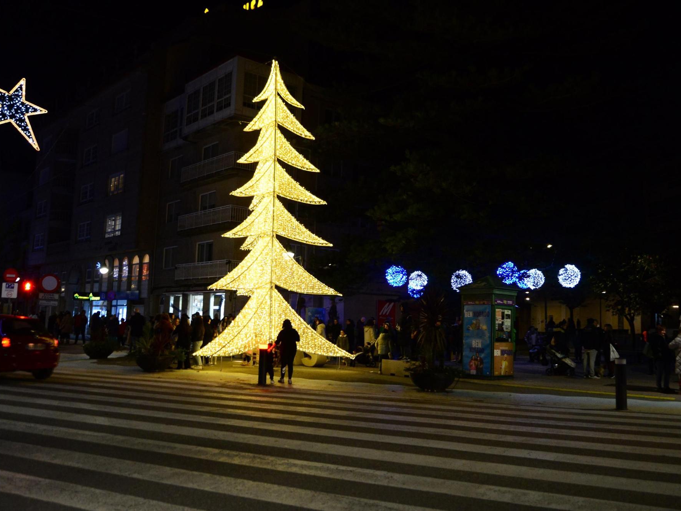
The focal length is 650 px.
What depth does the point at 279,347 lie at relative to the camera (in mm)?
17299

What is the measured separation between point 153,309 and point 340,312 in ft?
39.7

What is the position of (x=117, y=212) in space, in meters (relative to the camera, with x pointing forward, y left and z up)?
(43.84, 15.07, 2.87)

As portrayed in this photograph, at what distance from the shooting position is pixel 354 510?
5.13 metres

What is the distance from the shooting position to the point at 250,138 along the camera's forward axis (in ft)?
120

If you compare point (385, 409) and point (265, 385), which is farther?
point (265, 385)

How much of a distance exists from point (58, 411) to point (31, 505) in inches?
205

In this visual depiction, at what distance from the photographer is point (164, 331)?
19.5m

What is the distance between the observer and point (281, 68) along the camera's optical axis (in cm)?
3722

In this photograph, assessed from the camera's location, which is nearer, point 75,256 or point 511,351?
point 511,351

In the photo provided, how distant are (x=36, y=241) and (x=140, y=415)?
50.4 metres

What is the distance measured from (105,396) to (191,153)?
29698 millimetres

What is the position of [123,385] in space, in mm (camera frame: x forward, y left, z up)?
(14459, 4841, -2893)

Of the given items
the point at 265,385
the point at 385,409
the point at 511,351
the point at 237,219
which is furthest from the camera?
the point at 237,219

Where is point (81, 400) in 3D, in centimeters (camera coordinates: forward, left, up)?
(1140, 456, -255)

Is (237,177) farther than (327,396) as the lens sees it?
Yes

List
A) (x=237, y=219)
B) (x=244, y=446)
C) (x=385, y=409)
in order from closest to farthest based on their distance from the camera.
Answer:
(x=244, y=446) < (x=385, y=409) < (x=237, y=219)

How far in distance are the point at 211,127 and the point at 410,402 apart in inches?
1069

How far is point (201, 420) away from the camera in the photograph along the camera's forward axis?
948 centimetres

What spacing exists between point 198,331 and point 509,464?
50.9 ft

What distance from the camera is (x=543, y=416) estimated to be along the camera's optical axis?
1151cm

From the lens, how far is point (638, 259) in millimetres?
34512

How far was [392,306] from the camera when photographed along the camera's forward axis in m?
27.2
